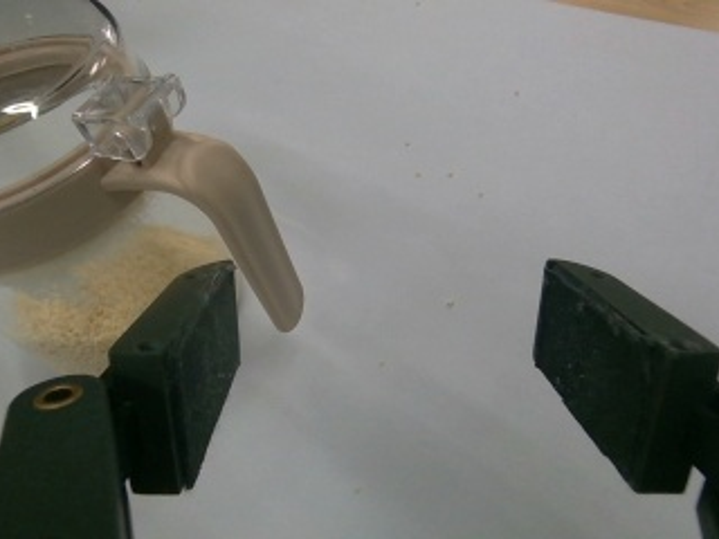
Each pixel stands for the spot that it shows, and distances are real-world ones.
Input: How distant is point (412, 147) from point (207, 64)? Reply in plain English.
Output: About 15.9 cm.
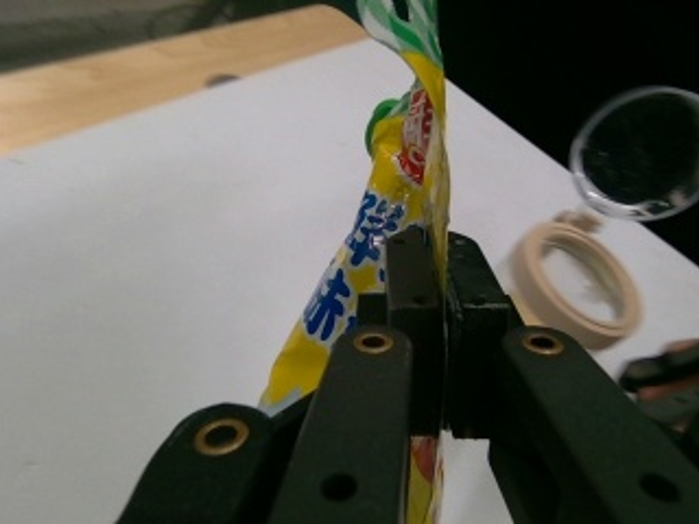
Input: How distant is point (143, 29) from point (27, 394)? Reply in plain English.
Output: About 166.5 cm.
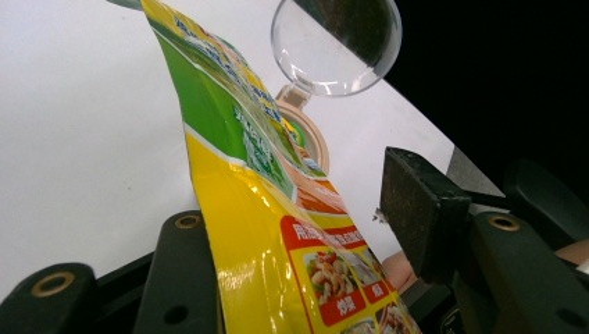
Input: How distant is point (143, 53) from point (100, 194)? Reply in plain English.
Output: About 14.7 cm.
